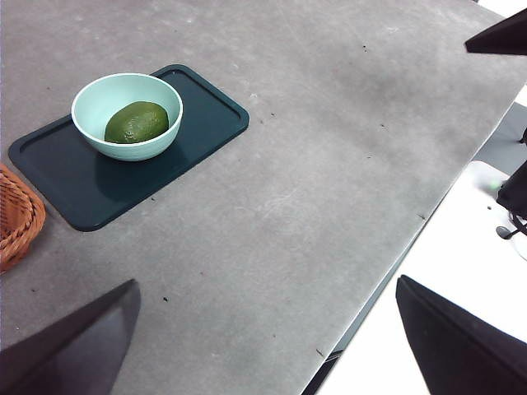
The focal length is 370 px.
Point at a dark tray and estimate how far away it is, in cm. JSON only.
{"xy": [87, 186], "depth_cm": 43.3}
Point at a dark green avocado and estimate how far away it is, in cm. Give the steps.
Position in the image: (137, 122)
Edges: (108, 122), (168, 122)
Size in the image = 168 − 108 = 60 px
Actual size ≈ 6.7 cm
Distance = focal length × actual size ÷ size in the image = 370 × 6.7 ÷ 60 = 41.3 cm
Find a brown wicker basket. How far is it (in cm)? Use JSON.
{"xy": [16, 219], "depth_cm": 36.8}
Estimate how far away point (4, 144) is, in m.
0.455
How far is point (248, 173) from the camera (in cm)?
47.9
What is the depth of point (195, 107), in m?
0.529
